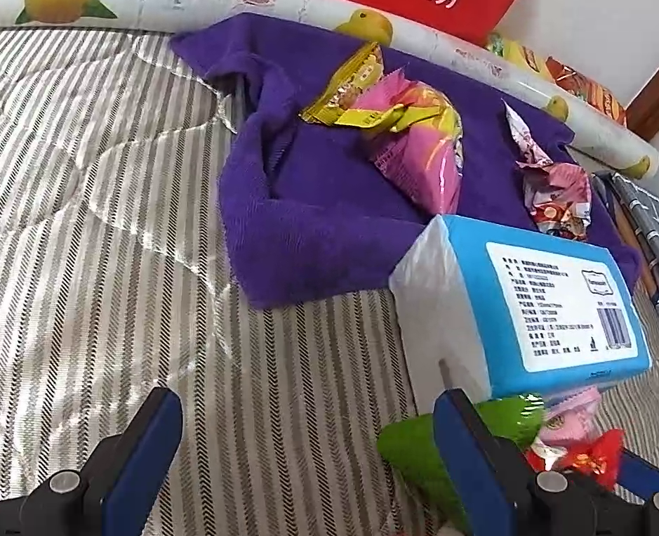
Can you tell how far the surface at (273, 157) is from the camera? Use a full sentence.
=> The camera sees the surface at (273, 157) at a depth of 0.236 meters.
The surface at (337, 422) and the surface at (408, 330): how much farther off is the second one? Use a full sentence.
=> The depth of the surface at (408, 330) exceeds that of the surface at (337, 422) by 0.029 meters.
What's the range from the camera to the surface at (285, 511)? Use a full sentence.
=> The camera sees the surface at (285, 511) at a depth of 0.152 meters.
Can you tell me which is farther away, the surface at (288, 520) or the surface at (61, 192)? Use a full sentence.
=> Comparing the surface at (61, 192) and the surface at (288, 520), the more distant object is the surface at (61, 192).
If I'm looking through this camera, how far away is the surface at (561, 258)? Use a full sentence.
=> Seen from the camera, the surface at (561, 258) lies at a depth of 0.216 meters.
If you measured straight from the surface at (61, 192) to the surface at (288, 520) with a ruler, what would you get? Use a full sentence.
=> The 3D distance between the surface at (61, 192) and the surface at (288, 520) comes to 0.192 meters.
Using depth, how far is the surface at (273, 157) from the surface at (408, 330)? Use a full sentence.
=> distance from the surface at (273, 157) to the surface at (408, 330) is roughly 0.120 meters
